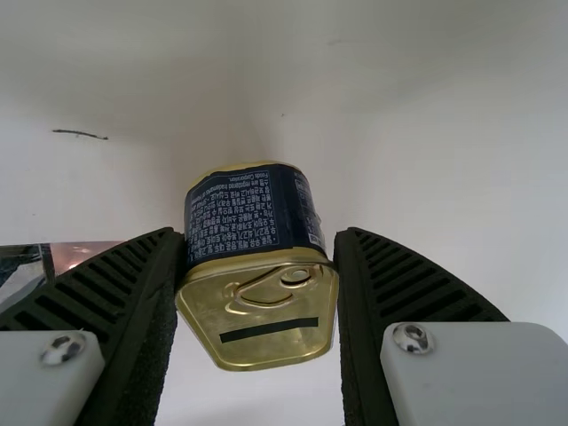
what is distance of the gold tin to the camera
Estimated at 0.122 m.
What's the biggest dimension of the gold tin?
Looks like 0.083 m.
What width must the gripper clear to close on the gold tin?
Just about 0.048 m.
